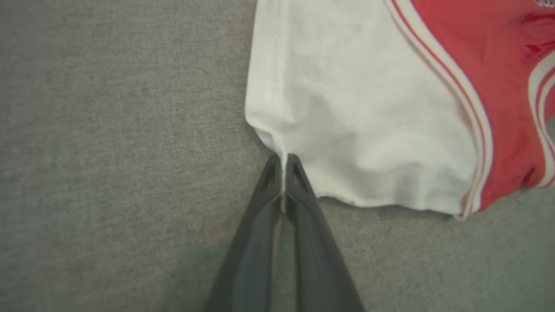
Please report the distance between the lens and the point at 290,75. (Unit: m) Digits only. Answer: 0.102
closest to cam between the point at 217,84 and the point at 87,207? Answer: point at 87,207
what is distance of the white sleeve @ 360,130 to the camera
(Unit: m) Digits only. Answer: 0.093
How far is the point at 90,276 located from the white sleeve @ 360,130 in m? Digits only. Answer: 0.118
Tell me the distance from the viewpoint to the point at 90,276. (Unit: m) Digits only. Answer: 0.071
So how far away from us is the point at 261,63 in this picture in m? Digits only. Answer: 0.104
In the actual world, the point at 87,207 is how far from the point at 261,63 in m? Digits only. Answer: 0.095
